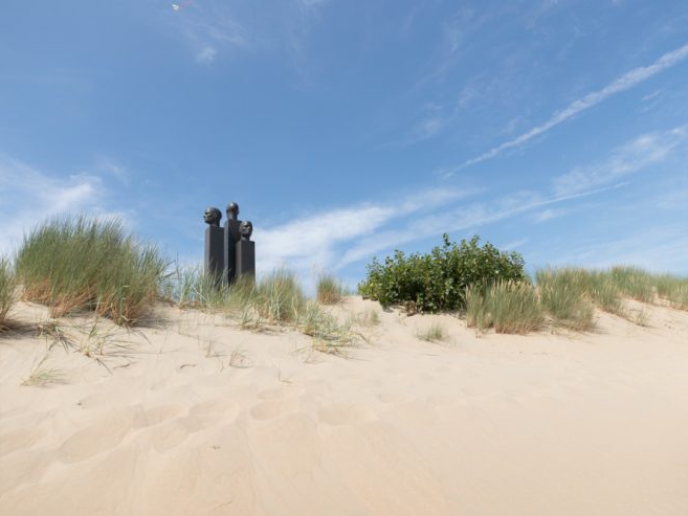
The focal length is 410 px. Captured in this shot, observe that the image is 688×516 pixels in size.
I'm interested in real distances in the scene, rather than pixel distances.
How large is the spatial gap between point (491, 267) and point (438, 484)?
24.8ft

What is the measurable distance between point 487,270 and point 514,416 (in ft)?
20.8

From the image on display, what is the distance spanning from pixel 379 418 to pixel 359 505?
831mm

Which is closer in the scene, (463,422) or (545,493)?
(545,493)

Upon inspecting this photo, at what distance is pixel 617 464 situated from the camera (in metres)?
2.27

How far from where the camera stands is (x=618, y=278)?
12.2 metres

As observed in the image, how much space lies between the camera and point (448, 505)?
1840mm

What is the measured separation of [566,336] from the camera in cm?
760

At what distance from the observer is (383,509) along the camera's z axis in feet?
5.90

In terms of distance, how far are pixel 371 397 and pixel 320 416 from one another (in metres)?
0.54

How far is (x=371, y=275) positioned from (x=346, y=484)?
761 cm

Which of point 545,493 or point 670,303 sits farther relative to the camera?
point 670,303

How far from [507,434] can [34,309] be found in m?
4.73

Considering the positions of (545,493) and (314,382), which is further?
(314,382)

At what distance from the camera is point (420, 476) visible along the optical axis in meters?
2.04

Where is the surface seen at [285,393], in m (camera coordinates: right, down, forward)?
(-0.42, 0.98, 2.98)

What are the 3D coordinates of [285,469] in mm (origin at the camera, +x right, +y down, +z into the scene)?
(-289, 1048, 2047)

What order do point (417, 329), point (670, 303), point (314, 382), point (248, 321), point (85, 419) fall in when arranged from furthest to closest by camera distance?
point (670, 303) > point (417, 329) > point (248, 321) > point (314, 382) > point (85, 419)

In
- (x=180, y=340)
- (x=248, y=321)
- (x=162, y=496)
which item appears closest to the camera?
(x=162, y=496)

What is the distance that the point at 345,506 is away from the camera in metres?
1.81

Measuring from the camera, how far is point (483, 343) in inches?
273

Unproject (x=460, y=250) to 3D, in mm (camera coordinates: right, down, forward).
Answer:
(2603, -156, 9200)

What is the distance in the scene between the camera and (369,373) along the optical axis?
12.6 feet
